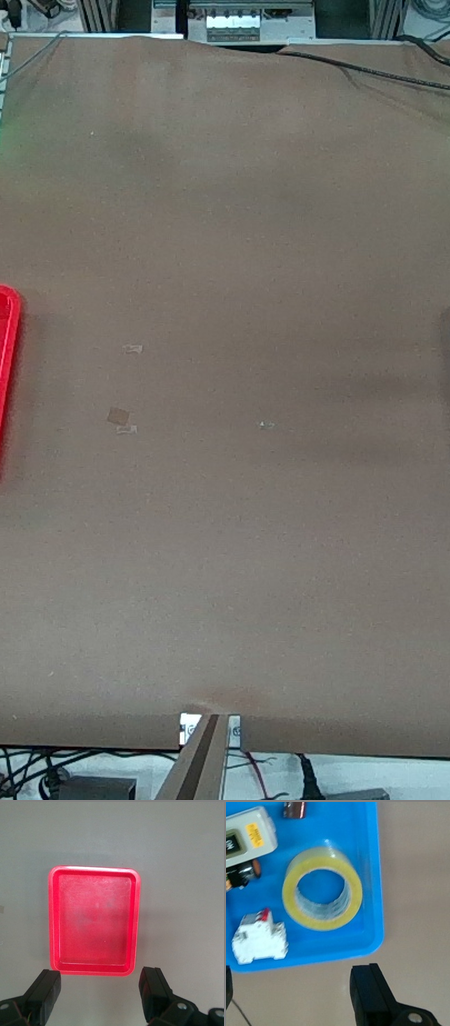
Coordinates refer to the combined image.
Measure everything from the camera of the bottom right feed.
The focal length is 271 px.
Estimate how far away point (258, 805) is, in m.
0.37
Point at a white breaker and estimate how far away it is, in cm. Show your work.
Position in the image: (261, 940)
Opposite edges: (232, 939), (285, 932)
Size in pixels = sqrt((285 - 232)^2 + (939 - 932)^2) = 53 px
Actual size ≈ 8.0 cm
Depth = focal length * actual size / size in pixels = 271 * 8.0 / 53 = 40.9 cm
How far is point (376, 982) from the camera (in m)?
0.13
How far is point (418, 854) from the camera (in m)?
0.40
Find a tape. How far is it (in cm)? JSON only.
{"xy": [321, 888], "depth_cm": 41.8}
